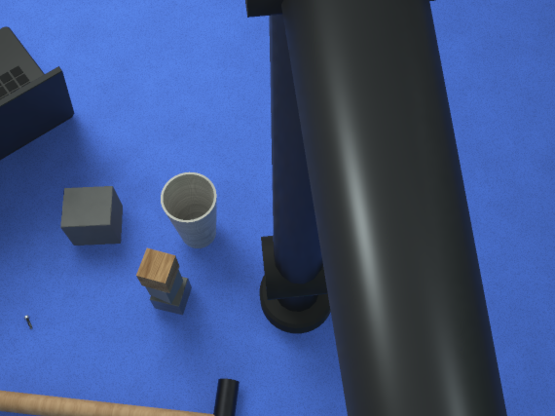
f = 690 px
Along the camera's viewing axis, point (471,151) is 1.021 m out.
In this image, the depth of the cup seen at (191,205) is roughly 0.945 m.
The depth of the box seen at (92,215) is 0.911 m.
The front-to-back separation from the cube seen at (158,270) back to point (120,227) is 0.147 m.
From the lens, point (483,231) is about 0.965 m away.
From the viewpoint of this photo, point (293,327) is 0.877 m away.
